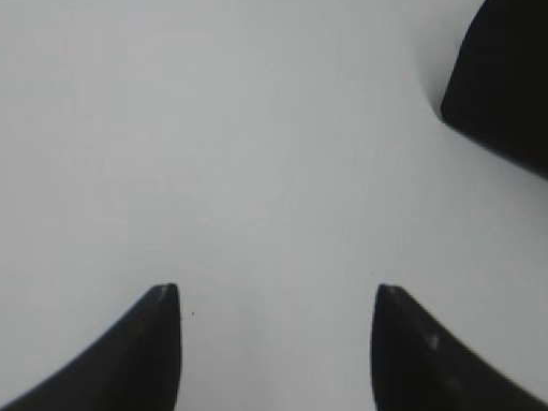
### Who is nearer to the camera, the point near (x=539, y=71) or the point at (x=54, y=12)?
Of the point at (x=54, y=12) and the point near (x=539, y=71), the one nearer the lens is the point near (x=539, y=71).

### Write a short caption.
A gripper's two dark fingers hover over a plain pale surface with a black object at the upper right.

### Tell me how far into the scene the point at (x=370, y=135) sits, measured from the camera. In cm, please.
From the viewpoint of this photo, the point at (x=370, y=135) is 51.2 cm away.

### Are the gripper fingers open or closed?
Open, with a gap between them

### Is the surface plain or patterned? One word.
Plain

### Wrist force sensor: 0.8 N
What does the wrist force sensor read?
0.8 N

